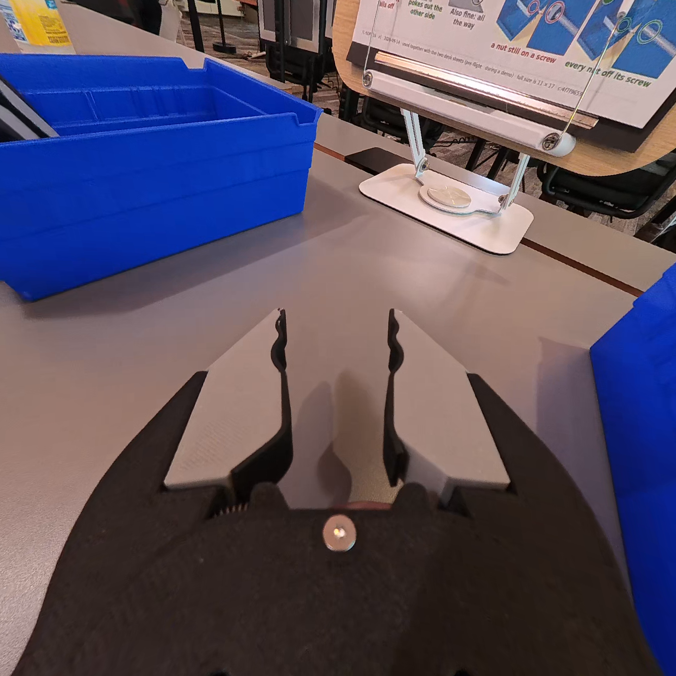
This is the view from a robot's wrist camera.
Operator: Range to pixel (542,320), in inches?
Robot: 10.8 inches
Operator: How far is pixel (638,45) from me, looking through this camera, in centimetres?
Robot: 19.5 centimetres
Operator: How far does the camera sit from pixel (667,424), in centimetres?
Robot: 15.7 centimetres
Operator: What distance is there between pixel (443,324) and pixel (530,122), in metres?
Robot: 0.182 metres
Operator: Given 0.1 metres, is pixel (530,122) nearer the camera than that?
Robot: no
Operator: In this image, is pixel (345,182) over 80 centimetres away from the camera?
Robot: no
